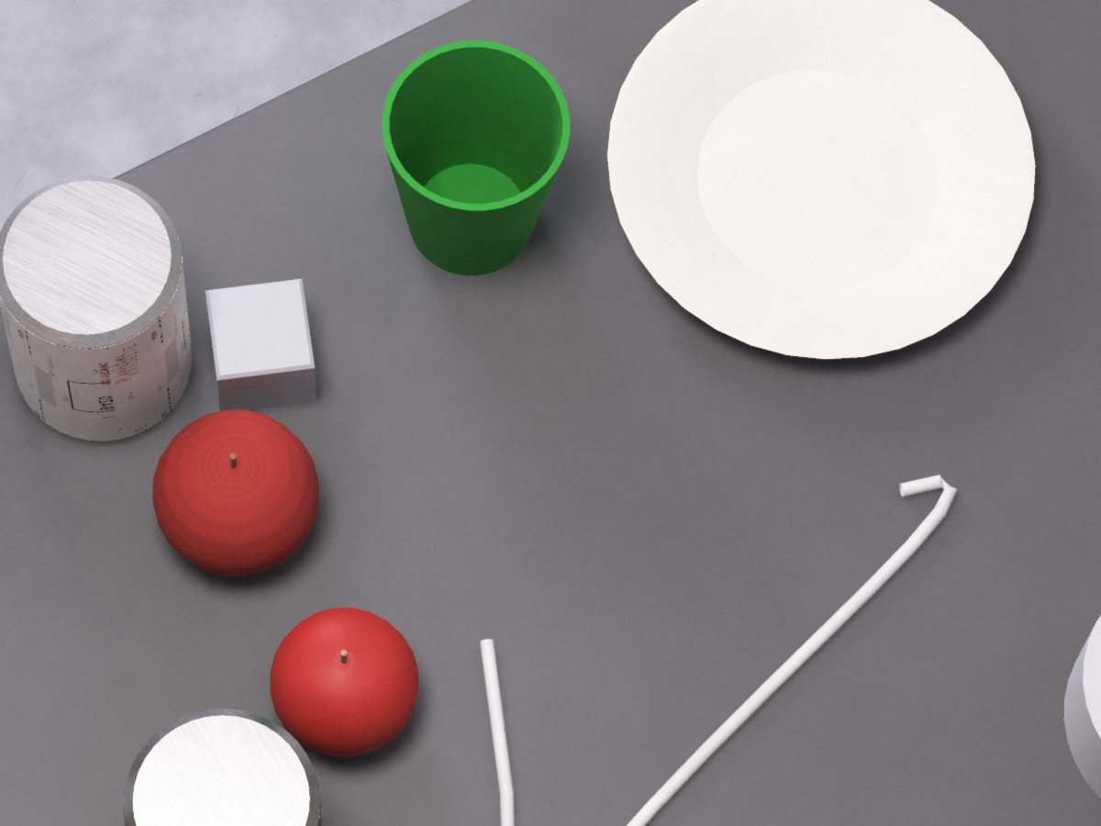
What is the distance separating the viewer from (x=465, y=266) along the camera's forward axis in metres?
1.72

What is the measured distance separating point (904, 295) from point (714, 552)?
5.47 inches

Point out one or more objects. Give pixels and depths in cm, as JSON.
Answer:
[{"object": "plate", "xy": [821, 171], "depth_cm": 174.9}, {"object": "can", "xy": [95, 307], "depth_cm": 159.7}]

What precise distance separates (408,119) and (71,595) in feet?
0.79

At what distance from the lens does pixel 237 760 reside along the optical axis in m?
1.53

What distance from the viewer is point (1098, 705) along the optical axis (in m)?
1.62

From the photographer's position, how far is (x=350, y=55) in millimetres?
2573

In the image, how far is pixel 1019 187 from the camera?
1.73 m

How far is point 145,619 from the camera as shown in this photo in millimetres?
1667

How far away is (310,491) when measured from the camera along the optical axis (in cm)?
164.2

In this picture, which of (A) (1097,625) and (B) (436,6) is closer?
(A) (1097,625)

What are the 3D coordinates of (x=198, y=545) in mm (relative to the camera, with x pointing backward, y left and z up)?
(-1633, 141, -53)

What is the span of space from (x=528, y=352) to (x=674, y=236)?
8.0 centimetres

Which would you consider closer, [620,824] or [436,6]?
[620,824]

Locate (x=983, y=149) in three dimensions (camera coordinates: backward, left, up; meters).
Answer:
(-1.746, -0.185, 0.113)

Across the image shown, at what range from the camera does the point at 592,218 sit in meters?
1.74

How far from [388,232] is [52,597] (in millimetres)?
214
